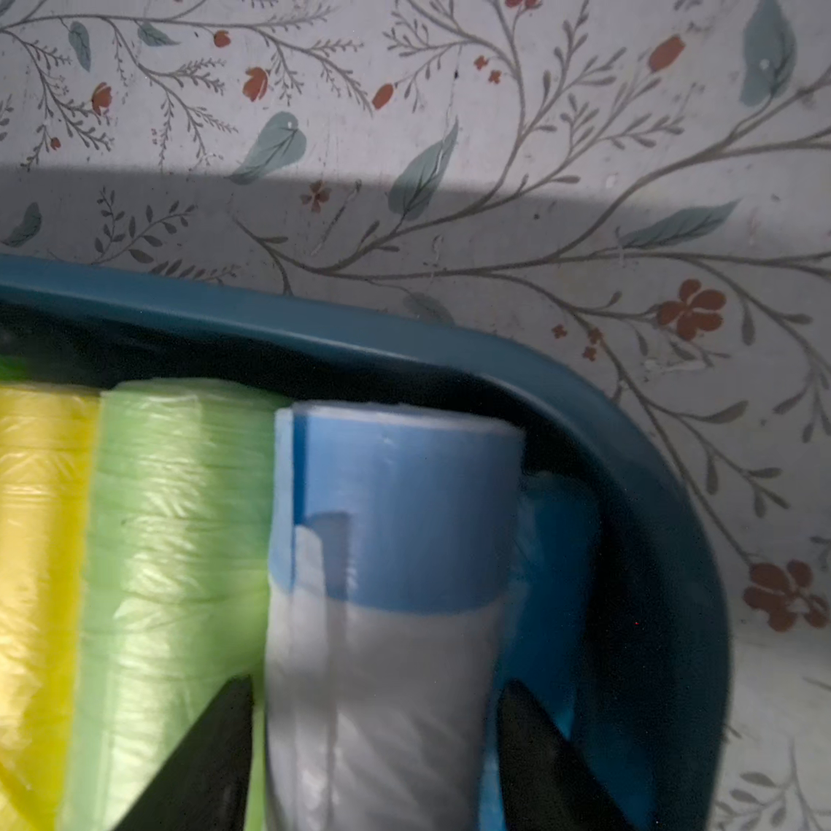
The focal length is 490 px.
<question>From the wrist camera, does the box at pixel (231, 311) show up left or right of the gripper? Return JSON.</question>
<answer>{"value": "left"}</answer>
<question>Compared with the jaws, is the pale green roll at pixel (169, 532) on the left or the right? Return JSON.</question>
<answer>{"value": "left"}</answer>
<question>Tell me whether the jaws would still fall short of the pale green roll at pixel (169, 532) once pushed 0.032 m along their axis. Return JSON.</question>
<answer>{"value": false}</answer>
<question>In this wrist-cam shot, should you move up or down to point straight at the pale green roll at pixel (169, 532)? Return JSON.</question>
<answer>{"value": "up"}</answer>
